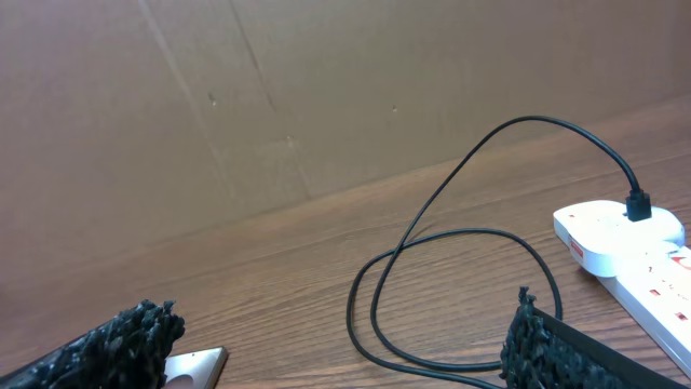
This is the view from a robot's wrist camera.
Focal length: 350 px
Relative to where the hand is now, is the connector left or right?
right

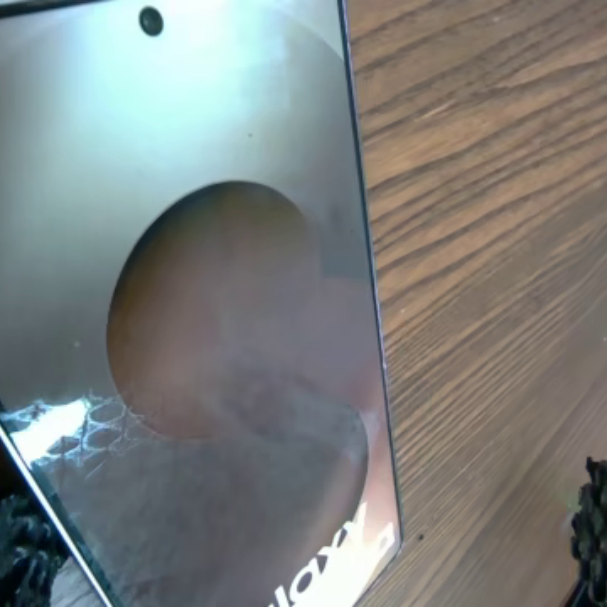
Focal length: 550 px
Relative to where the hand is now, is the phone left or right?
left

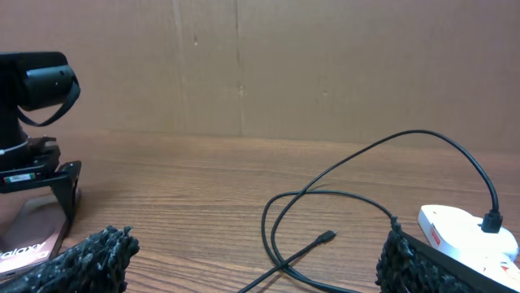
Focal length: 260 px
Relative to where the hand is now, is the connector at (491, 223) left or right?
right

